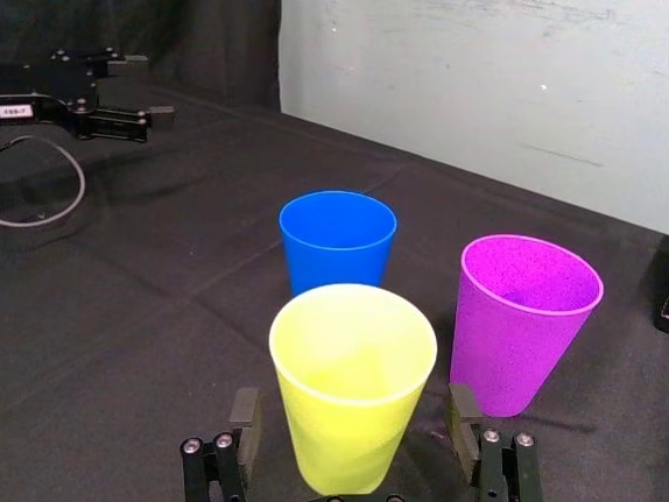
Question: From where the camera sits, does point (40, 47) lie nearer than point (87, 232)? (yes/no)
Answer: no

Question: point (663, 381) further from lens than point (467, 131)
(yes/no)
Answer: no

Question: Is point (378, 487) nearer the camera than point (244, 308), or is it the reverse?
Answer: point (378, 487)

